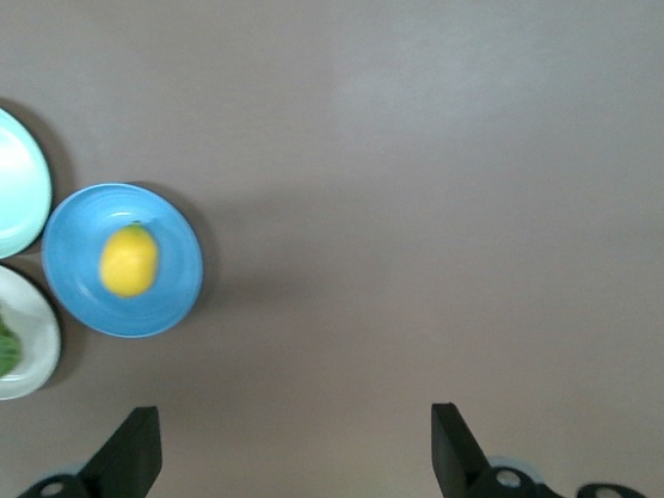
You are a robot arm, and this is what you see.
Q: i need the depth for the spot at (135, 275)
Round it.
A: 53 centimetres or so.
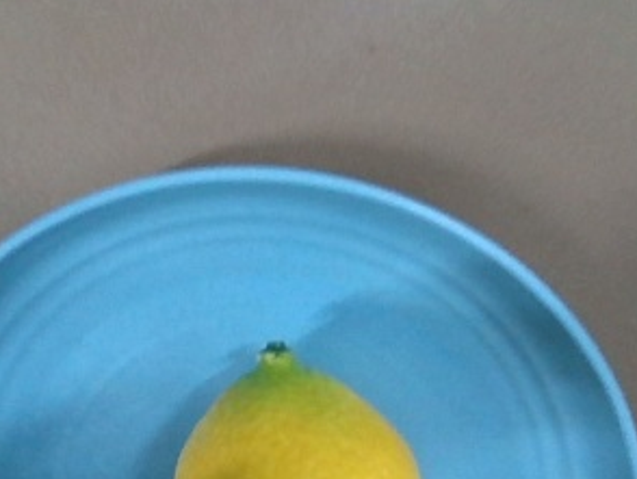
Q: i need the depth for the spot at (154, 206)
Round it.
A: 19 centimetres or so.
